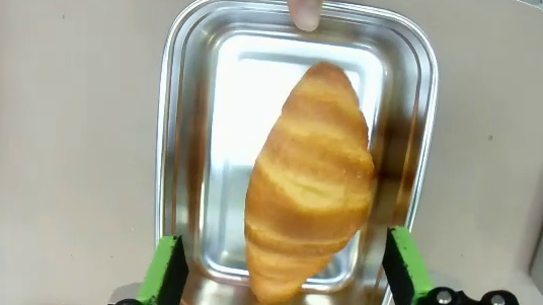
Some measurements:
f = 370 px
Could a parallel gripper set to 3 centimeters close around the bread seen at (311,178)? No
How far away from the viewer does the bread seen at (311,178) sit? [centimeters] Around 17.6 centimeters.
